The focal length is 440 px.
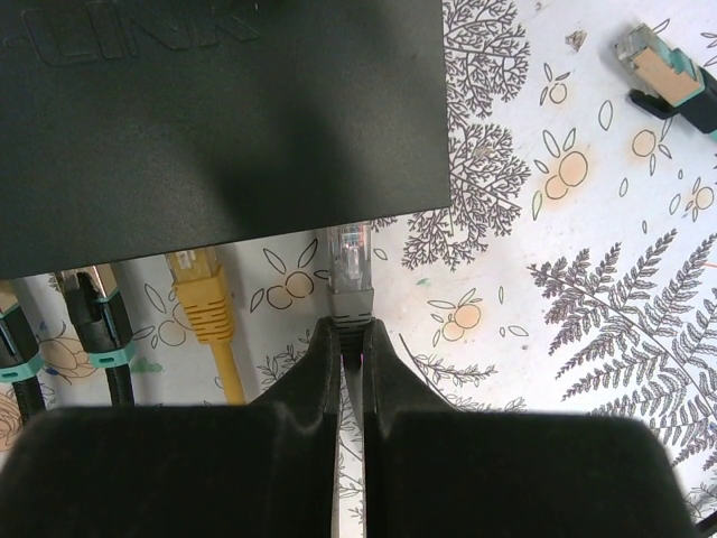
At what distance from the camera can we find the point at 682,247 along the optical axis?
15.7cm

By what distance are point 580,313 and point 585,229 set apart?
3.4cm

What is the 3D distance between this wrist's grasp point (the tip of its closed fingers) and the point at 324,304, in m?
0.014

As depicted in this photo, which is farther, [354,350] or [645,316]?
[645,316]

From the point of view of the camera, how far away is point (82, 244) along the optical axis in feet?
0.349

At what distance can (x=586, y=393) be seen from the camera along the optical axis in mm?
181

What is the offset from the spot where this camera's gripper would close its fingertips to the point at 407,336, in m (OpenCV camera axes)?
(0.019, 0.003, 0.009)

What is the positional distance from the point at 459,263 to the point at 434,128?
0.183 ft

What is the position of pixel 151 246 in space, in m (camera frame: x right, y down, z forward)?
(-0.051, -0.007, 0.109)

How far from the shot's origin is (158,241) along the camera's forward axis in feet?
0.356

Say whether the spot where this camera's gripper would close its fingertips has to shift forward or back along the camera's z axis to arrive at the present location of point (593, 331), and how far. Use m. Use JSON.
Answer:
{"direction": "forward", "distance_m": 0.019}

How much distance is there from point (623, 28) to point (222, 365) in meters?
0.155

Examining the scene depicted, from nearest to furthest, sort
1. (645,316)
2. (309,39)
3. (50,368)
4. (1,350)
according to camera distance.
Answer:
(309,39)
(1,350)
(50,368)
(645,316)

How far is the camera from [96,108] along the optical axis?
0.094 m

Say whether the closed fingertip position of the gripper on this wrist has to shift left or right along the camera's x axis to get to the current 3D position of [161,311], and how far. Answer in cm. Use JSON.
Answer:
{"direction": "left", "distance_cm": 6.3}

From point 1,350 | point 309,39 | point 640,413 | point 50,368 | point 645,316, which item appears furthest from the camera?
point 640,413

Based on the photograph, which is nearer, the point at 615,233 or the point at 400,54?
the point at 400,54

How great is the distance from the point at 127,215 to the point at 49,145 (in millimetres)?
21

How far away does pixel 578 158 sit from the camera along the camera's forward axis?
13.9cm

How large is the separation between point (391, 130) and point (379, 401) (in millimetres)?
63

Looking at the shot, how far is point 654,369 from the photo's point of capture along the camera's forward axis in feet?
0.591

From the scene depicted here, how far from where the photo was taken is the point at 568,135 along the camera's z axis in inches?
5.34

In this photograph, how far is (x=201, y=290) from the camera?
12.4 cm

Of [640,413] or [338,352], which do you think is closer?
[338,352]

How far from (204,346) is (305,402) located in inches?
3.25

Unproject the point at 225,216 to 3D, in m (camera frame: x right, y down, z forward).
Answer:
(-0.033, -0.014, 0.108)

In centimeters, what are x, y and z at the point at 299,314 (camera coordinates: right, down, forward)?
(-2.0, 1.4, 14.9)
